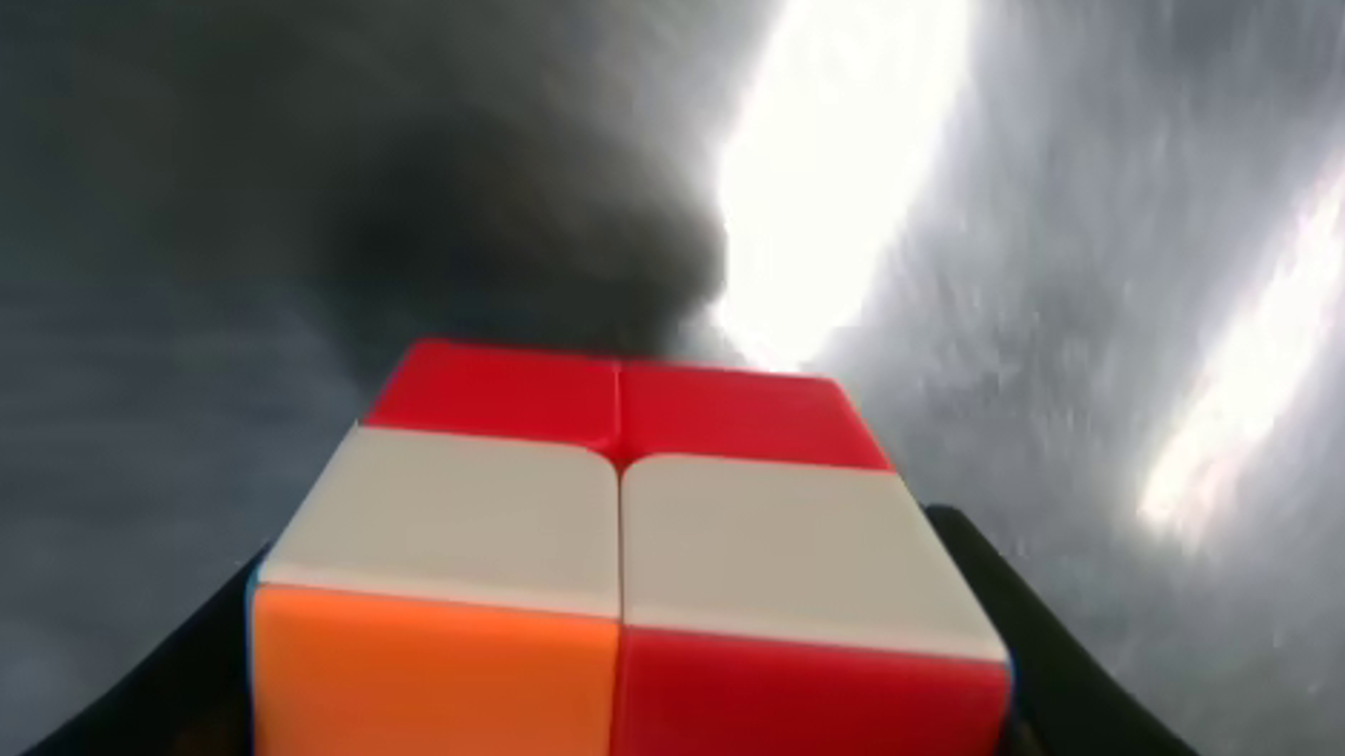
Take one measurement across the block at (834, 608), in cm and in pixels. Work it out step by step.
Physical size ≈ 2.6 cm
Opposite edges: (625, 608), (980, 608)
Apparent size = 980 − 625 = 355 px
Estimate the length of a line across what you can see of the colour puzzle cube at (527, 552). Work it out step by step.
Physical size ≈ 5.2 cm
Opposite edges: (273, 552), (942, 552)
Apparent size = 942 − 273 = 669 px
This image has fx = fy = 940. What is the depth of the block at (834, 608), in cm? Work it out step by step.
Depth = focal length × physical size / apparent size = 940 × 2.6 / 355 = 6.9 cm
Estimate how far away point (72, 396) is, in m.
0.149
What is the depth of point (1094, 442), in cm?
15.1
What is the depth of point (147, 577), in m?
0.158
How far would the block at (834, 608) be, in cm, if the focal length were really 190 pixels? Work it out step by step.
Depth = focal length × physical size / apparent size = 190 × 2.6 / 355 = 1.4 cm
